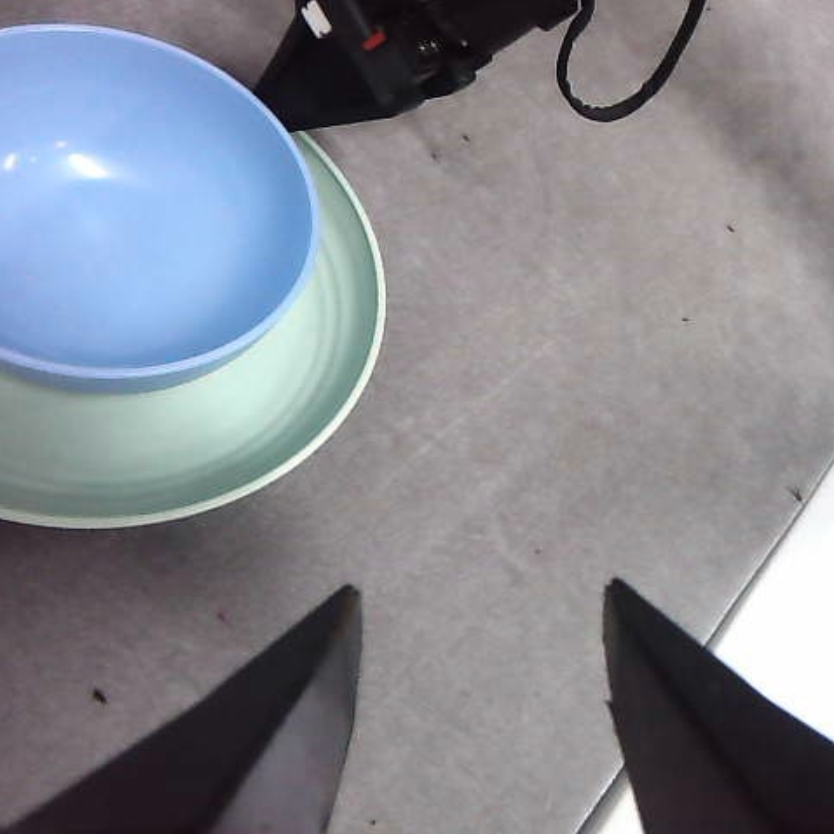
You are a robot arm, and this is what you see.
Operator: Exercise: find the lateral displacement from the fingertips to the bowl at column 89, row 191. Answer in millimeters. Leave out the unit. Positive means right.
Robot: -145
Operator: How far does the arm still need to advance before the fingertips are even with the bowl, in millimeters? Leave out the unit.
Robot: 196
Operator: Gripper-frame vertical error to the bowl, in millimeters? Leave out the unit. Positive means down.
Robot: -46
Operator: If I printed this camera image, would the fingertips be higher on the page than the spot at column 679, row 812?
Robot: yes
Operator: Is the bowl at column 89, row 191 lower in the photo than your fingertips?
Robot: no
